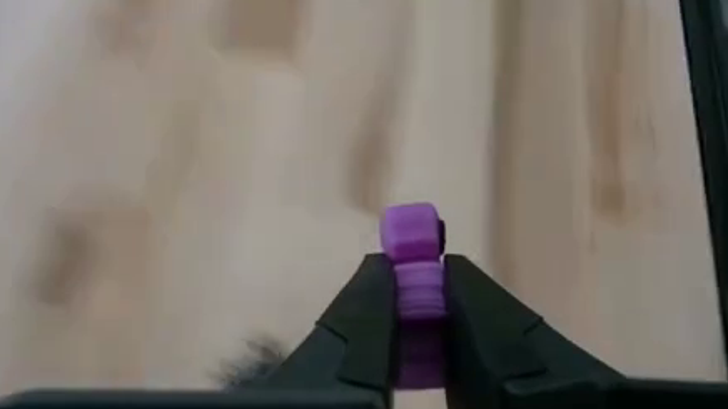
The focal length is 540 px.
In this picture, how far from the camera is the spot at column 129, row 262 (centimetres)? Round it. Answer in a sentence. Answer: The spot at column 129, row 262 sits about 20cm away.
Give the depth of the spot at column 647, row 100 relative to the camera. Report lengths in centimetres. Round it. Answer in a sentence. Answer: It's about 25cm away.
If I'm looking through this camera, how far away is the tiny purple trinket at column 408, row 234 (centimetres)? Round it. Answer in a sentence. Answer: The depth is 10cm.
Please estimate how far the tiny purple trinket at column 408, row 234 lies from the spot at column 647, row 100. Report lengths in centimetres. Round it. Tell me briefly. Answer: 20cm or so.
